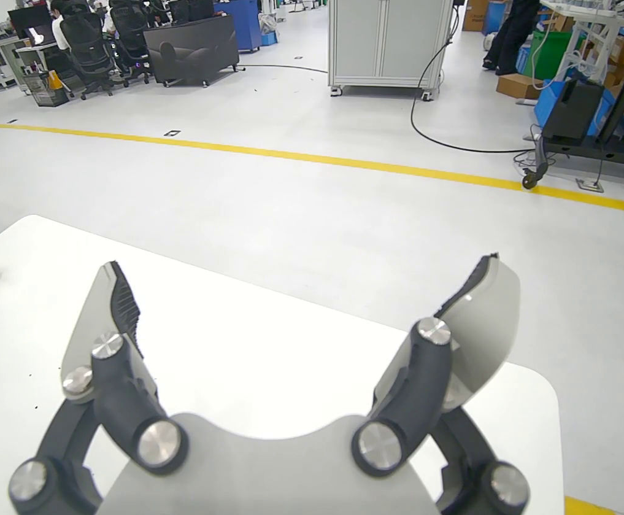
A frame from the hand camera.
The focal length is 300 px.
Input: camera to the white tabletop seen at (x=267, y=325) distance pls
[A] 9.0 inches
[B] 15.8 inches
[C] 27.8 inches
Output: B
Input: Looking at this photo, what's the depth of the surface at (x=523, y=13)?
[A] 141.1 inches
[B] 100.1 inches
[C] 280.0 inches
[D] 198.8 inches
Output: B
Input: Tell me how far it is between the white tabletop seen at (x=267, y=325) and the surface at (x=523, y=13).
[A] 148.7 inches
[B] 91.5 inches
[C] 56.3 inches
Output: A
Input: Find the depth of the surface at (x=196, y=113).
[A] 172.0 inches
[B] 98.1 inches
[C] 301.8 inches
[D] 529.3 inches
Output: B
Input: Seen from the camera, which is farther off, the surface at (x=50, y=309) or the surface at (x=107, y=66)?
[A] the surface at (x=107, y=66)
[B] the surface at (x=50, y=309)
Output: A
